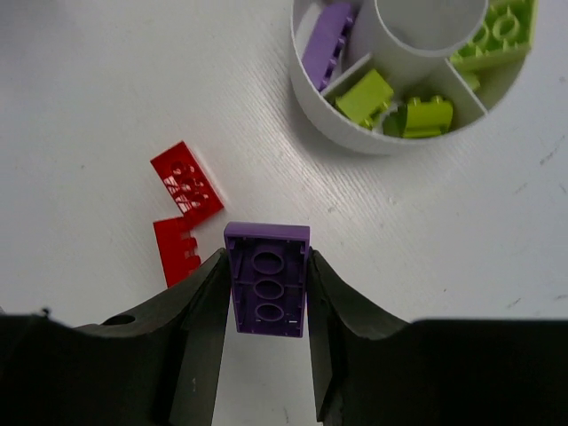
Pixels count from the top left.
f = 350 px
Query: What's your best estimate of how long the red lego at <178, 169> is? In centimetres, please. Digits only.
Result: 6.3
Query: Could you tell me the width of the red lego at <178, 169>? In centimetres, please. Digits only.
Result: 3.2
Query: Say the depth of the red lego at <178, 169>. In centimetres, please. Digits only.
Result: 28.3
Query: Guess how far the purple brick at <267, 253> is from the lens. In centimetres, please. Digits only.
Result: 13.8
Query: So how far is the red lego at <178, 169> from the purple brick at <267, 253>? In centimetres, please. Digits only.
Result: 17.4
